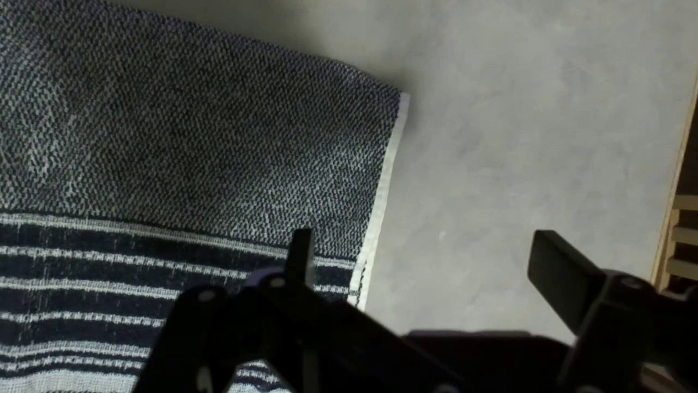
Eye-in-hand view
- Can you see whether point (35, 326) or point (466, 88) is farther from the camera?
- point (466, 88)
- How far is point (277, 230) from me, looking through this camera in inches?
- 10.7 inches
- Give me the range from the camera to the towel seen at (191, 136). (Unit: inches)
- 10.0 inches
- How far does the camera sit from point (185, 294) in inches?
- 4.3 inches
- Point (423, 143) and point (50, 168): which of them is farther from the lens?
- point (423, 143)
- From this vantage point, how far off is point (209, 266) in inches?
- 10.3 inches
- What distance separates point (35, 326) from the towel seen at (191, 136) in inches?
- 5.6 inches
